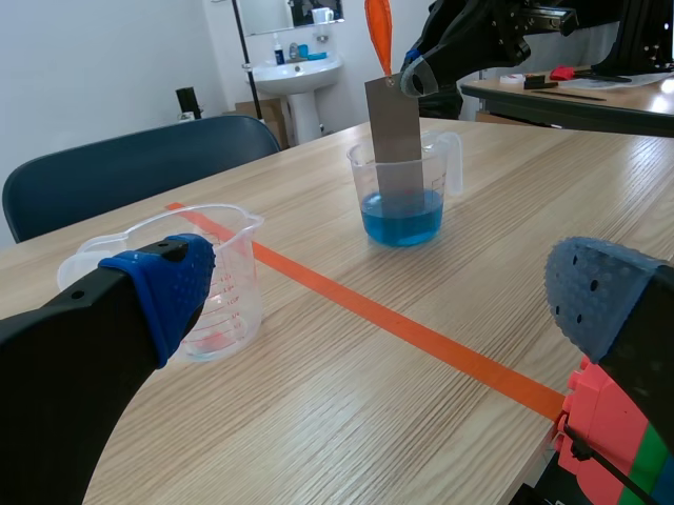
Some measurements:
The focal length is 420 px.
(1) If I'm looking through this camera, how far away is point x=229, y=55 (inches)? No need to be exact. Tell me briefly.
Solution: The camera is 100 inches from point x=229, y=55.
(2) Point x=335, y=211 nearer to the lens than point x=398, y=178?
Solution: No
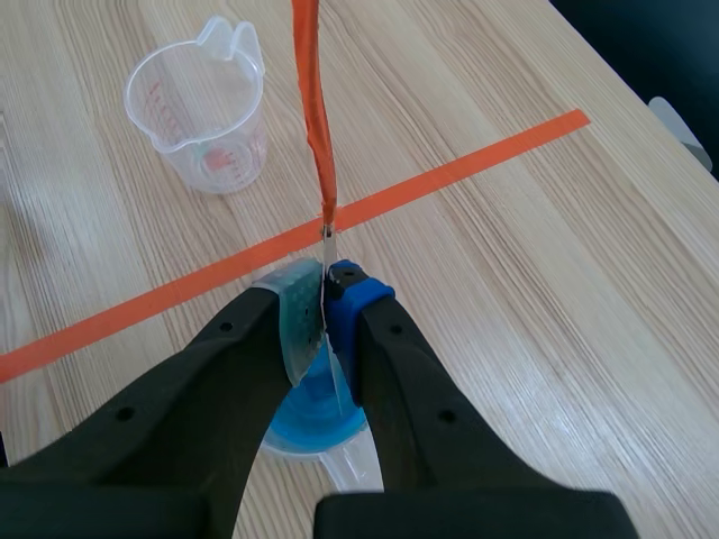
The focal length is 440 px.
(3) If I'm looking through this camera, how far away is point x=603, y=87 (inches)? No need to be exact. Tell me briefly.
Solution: The camera is 17 inches from point x=603, y=87.
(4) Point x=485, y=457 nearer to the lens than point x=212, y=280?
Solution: Yes
